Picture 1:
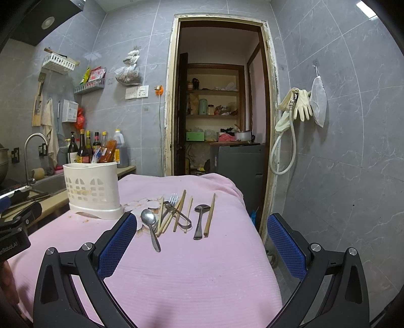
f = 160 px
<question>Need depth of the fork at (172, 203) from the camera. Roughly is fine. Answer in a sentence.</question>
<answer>From where the picture was taken, the fork at (172, 203) is about 431 mm away.</answer>
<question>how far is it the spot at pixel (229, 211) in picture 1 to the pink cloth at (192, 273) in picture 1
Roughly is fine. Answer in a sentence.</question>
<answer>In the real scene, the spot at pixel (229, 211) in picture 1 and the pink cloth at (192, 273) in picture 1 are separated by 211 mm, point to point.</answer>
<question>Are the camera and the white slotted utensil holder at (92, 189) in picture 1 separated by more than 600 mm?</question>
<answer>No</answer>
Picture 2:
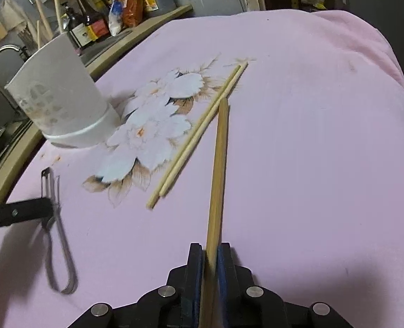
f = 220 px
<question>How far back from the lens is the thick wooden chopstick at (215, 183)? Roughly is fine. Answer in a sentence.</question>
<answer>The range from the camera to the thick wooden chopstick at (215, 183) is 144 mm.</answer>
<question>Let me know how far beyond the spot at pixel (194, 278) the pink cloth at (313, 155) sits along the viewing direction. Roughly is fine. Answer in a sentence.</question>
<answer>The additional distance from the camera to the pink cloth at (313, 155), beyond the spot at pixel (194, 278), is 57 mm.</answer>
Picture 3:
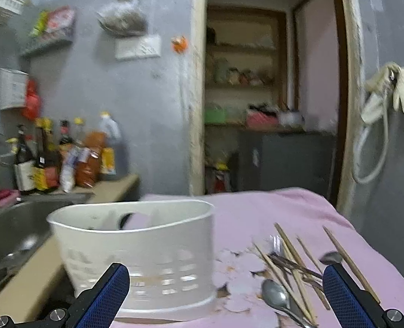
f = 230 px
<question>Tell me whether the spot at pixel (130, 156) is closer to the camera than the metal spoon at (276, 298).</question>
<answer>No</answer>
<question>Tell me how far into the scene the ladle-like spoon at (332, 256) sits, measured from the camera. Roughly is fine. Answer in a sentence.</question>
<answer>From the viewpoint of this photo, the ladle-like spoon at (332, 256) is 313 mm away.</answer>
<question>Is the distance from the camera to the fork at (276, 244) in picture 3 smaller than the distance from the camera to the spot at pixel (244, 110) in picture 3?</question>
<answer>Yes</answer>
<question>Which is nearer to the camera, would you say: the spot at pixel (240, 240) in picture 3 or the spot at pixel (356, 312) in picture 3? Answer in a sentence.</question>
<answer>Looking at the spot at pixel (240, 240) in picture 3 and the spot at pixel (356, 312) in picture 3, what sits nearer the lens is the spot at pixel (356, 312) in picture 3.</answer>
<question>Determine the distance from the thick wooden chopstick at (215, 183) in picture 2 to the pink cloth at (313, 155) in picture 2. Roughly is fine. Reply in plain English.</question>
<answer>Straight-line distance, the thick wooden chopstick at (215, 183) in picture 2 to the pink cloth at (313, 155) in picture 2: 72 mm.</answer>
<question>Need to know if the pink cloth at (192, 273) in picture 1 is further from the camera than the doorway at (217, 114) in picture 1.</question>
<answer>No</answer>
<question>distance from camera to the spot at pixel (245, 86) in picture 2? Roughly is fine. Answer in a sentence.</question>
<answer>The estimated depth of the spot at pixel (245, 86) in picture 2 from the camera is 210 mm.</answer>
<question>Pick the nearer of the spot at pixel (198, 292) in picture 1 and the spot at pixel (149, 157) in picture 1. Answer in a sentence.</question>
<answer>From the camera's viewpoint, the closer of the spot at pixel (198, 292) in picture 1 and the spot at pixel (149, 157) in picture 1 is the spot at pixel (198, 292) in picture 1.</answer>
